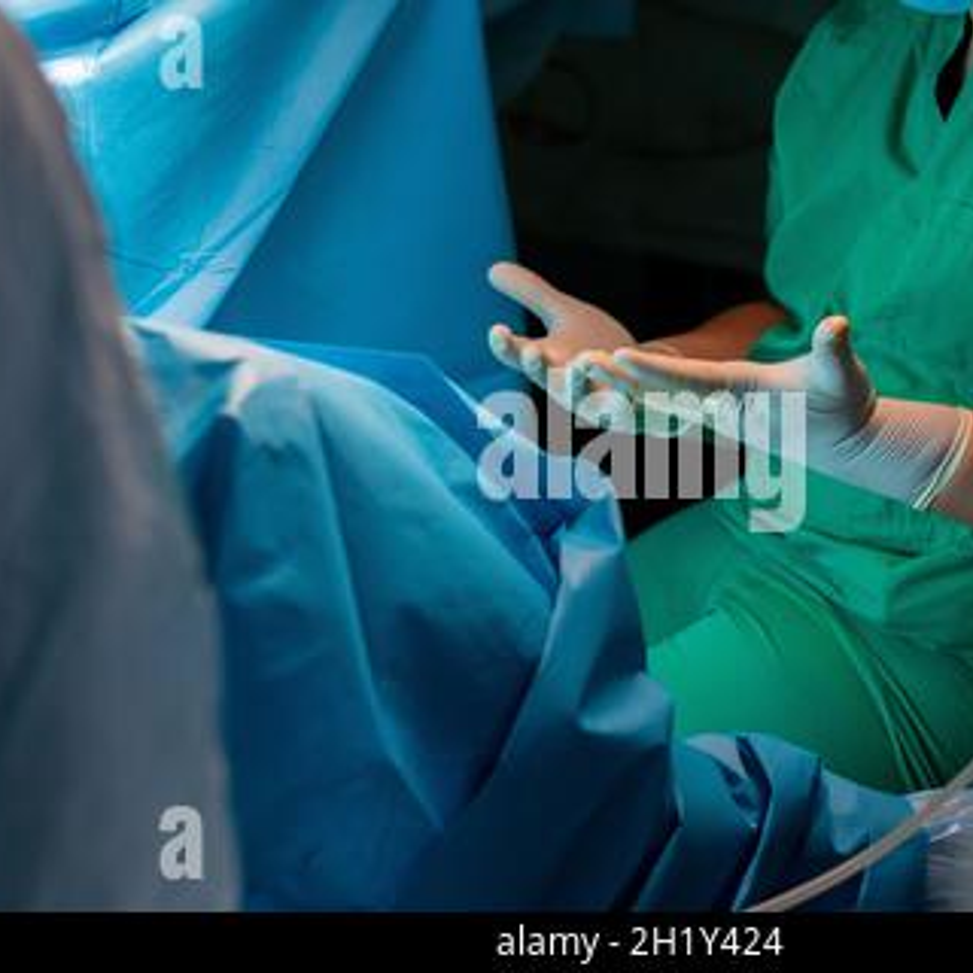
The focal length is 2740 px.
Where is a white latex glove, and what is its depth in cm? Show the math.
Position in the image: (831, 415)
Edge pixels: (624, 348), (959, 460)
Size in pixels = √((959 - 624)² + (460 - 348)²) = 353 px
True size ≈ 24.0 cm
Depth = focal length × true size / size in pixels = 2740 × 24.0 / 353 = 186.3 cm
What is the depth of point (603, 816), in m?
1.644
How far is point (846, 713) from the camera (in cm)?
201.1
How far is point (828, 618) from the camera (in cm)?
208.6
